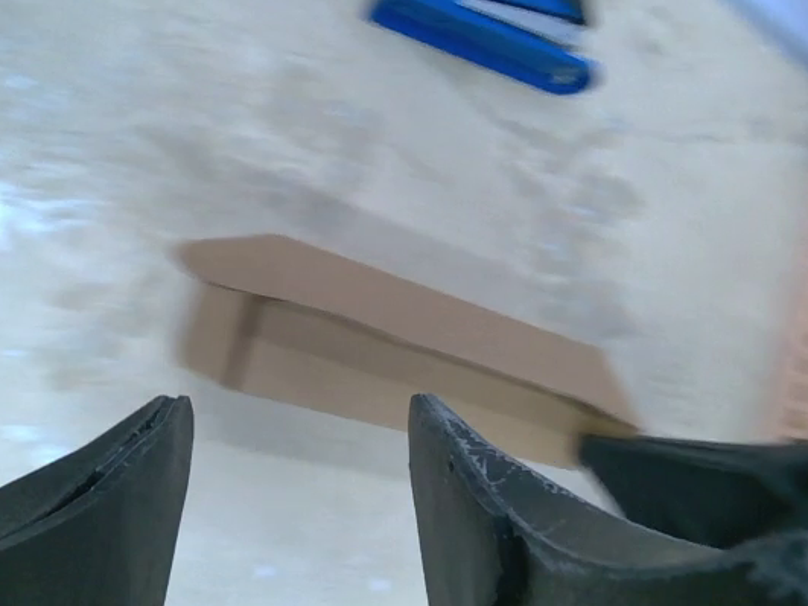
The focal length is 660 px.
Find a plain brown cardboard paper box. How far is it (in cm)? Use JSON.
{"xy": [320, 334], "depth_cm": 24.4}
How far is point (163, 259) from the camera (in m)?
0.324
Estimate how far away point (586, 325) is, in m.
0.437
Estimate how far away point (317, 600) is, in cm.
35.6
